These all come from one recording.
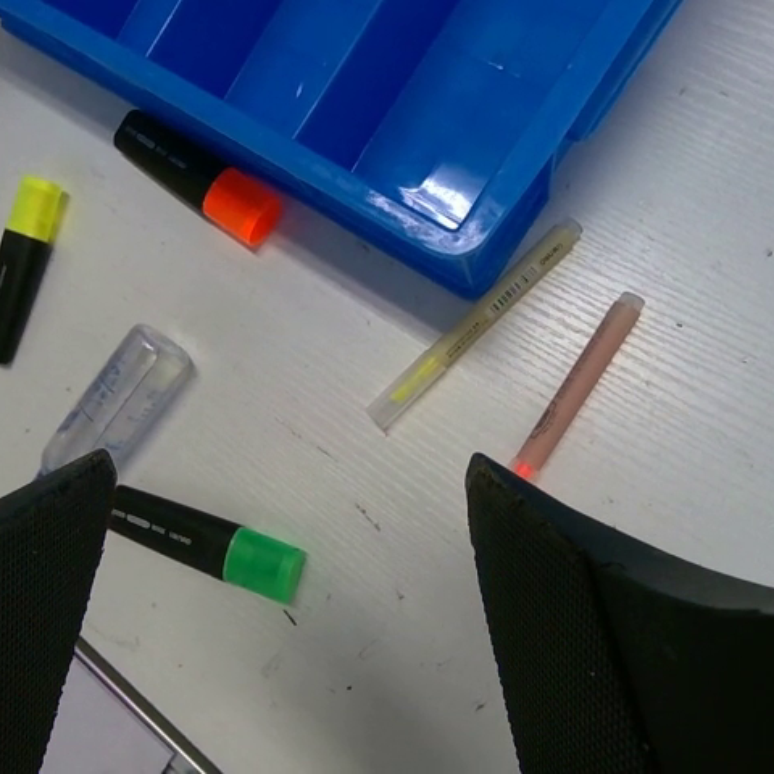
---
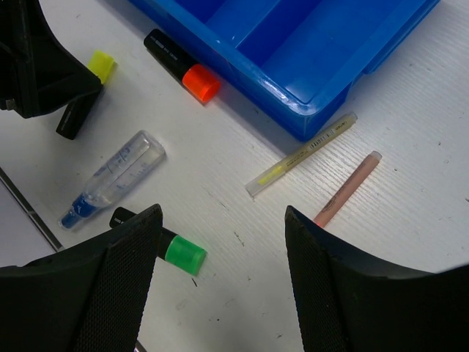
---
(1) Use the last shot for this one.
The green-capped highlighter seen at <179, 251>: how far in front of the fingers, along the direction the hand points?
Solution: Approximately 3.5 cm.
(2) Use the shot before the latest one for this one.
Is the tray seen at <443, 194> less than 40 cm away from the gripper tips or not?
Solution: Yes.
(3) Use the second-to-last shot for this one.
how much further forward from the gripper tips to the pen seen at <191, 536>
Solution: Approximately 5.5 cm.
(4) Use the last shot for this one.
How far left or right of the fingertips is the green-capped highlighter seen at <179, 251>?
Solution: 4.5 cm to the left.
